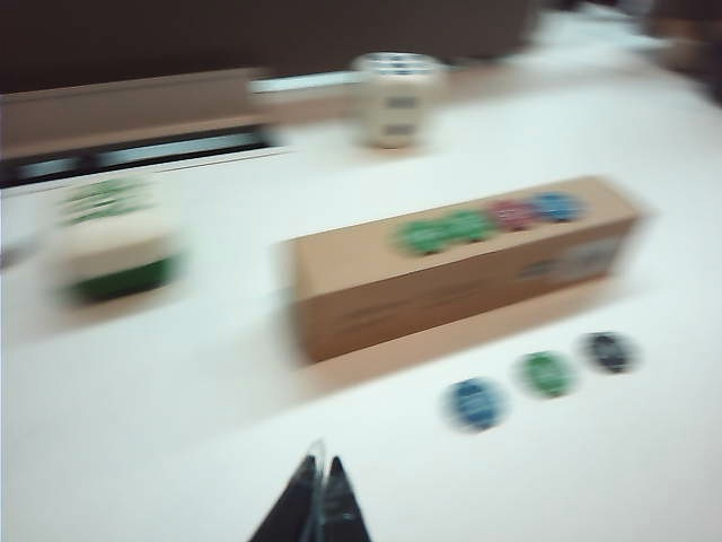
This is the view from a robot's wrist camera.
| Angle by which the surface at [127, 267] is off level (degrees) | 89° |
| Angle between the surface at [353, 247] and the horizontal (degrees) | 1° |
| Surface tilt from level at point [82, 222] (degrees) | 9° |
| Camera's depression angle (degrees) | 43° |
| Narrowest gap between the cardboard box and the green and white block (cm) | 10 cm |
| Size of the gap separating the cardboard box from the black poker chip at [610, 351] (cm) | 4 cm |
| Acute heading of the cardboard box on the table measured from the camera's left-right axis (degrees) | 21° |
